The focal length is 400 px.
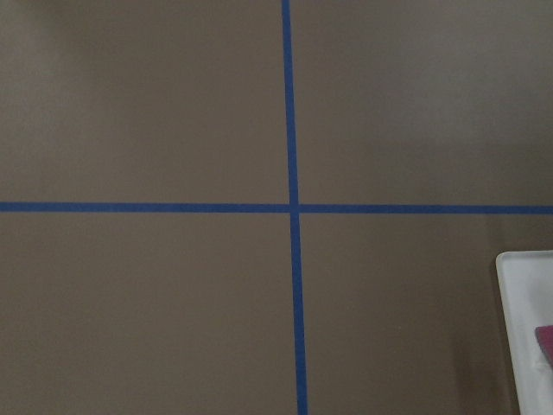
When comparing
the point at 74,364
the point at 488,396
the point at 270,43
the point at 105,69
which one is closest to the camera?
the point at 74,364

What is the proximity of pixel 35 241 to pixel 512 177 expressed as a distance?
519 mm

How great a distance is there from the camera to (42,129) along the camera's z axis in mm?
418

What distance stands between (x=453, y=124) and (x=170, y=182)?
0.332 m

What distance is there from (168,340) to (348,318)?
0.585 feet

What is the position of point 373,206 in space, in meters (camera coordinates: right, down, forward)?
(0.106, -0.004, 0.439)

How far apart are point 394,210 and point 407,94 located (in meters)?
0.145

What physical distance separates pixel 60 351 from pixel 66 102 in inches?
9.97

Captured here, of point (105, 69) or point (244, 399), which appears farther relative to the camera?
point (105, 69)

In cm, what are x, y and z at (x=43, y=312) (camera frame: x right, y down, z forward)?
(-21.9, 9.6, 37.6)

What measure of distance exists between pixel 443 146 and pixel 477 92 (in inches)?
3.51

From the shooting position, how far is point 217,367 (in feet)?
1.252

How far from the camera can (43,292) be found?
1.247 feet

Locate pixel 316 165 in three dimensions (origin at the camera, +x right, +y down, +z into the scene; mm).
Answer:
(44, -49, 443)

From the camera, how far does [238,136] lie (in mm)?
441

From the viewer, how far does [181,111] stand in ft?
1.445

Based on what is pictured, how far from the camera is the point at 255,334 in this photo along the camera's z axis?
393 mm

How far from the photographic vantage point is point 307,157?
44.4 centimetres

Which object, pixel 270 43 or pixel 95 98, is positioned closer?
pixel 95 98

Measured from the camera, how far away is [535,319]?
0.425 metres

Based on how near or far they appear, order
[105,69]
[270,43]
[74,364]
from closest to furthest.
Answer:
[74,364], [105,69], [270,43]

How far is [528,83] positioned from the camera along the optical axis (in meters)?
0.502
